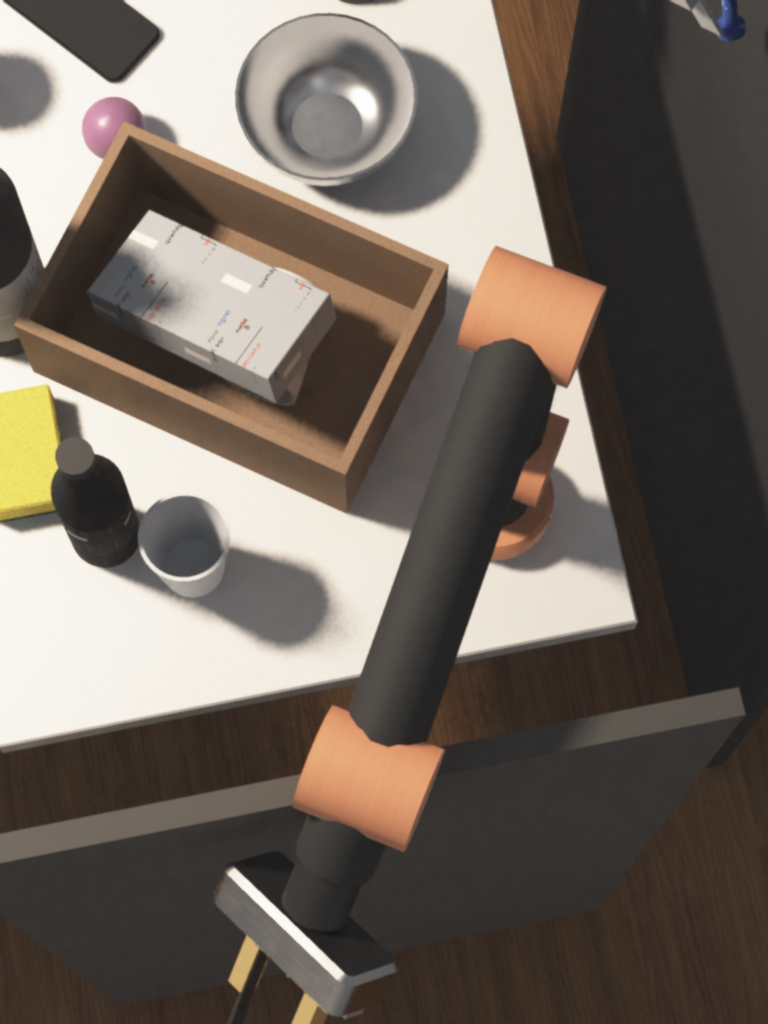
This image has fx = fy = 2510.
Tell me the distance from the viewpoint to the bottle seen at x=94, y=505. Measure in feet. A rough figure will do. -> Approx. 6 feet
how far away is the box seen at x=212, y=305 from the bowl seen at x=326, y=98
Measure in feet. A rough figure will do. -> Approx. 1 foot
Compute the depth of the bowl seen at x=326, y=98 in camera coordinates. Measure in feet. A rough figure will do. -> Approx. 7 feet
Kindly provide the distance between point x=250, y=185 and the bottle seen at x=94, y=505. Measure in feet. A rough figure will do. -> Approx. 1 foot
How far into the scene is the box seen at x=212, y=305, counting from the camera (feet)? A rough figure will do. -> Approx. 7 feet
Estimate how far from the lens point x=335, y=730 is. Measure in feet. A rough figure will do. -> Approx. 6 feet
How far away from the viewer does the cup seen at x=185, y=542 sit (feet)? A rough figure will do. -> Approx. 7 feet
